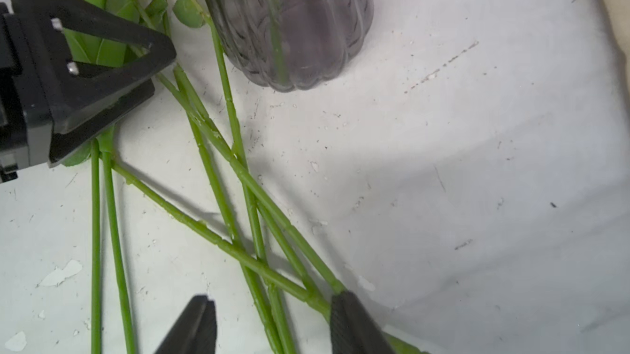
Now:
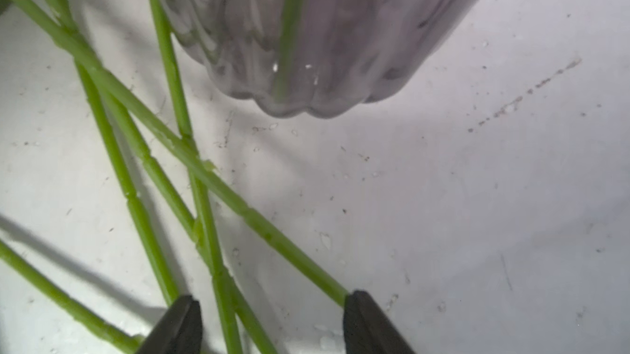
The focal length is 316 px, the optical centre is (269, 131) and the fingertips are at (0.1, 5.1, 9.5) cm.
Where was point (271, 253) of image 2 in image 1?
[282, 177]
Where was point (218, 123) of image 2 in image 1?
[250, 105]
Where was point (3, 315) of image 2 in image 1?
[129, 220]
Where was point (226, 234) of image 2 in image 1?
[254, 166]
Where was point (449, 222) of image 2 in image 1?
[396, 149]
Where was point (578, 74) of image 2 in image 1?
[477, 51]
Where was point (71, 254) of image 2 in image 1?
[167, 185]
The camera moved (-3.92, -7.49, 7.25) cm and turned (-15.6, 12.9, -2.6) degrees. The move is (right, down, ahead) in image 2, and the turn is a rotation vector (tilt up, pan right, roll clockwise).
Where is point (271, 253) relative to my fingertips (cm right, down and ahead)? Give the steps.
Match in image 1: (282, 177)
Lens distortion: small
Without the rotation = (282, 177) rotated by (15.6, -12.9, 2.6) degrees = (210, 89)
Shift in y = 89 − 253 = -164 px
Pixels from centre = 89 − 131 = -42 px
Depth = (focal length × move down − pixels from centre × move ahead) ÷ shift = (316 × (-7.49) − (-42) × 7.25) ÷ (-164) = (-2366.84 − (-304.5)) ÷ (-164) = -2062.34 ÷ (-164) = 12.6 cm
Right of the camera ≈ 0.1 cm
Down from the camera ≈ 4.6 cm
From the fingertips = (right, down, depth) − fingertips = (0.1, 4.6, 12.6) − (0.1, 5.1, 9.5) = (0.0, -0.5, 3.1) cm
Between the fingers? no
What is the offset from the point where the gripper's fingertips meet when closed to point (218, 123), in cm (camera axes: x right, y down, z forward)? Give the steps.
Match in image 1: (250, 105)
Lens distortion: small
Without the rotation = (250, 105) rotated by (15.6, -12.9, 2.6) degrees = (176, 8)
Shift in y = 8 − 123 = -115 px
Pixels from centre = 8 − 131 = -123 px
Depth = (focal length × move down − pixels from centre × move ahead) ÷ shift = (316 × (-7.49) − (-123) × 7.25) ÷ (-115) = (-2366.84 − (-891.75)) ÷ (-115) = -1475.09 ÷ (-115) = 12.8 cm
Right of the camera = (x − centre x) × depth ÷ focal length = (218 − 269) × 12.8 ÷ 316 = -2.1 cm
Down from the camera = (y − centre y) × depth ÷ focal length = (123 − 131) × 12.8 ÷ 316 = -0.3 cm
From the fingertips = (right, down, depth) − fingertips = (-2.1, -0.3, 12.8) − (0.1, 5.1, 9.5) = (-2.2, -5.4, 3.3) cm
Between the fingers? no
